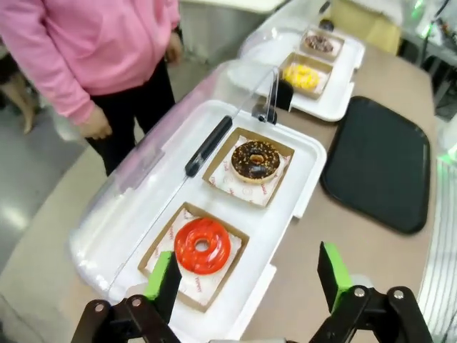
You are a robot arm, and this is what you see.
Determine the vector, in inches, from the camera's origin to the donut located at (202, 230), with components along x right, y down, z forward. -> (-1.7, 3.5, 16.3)
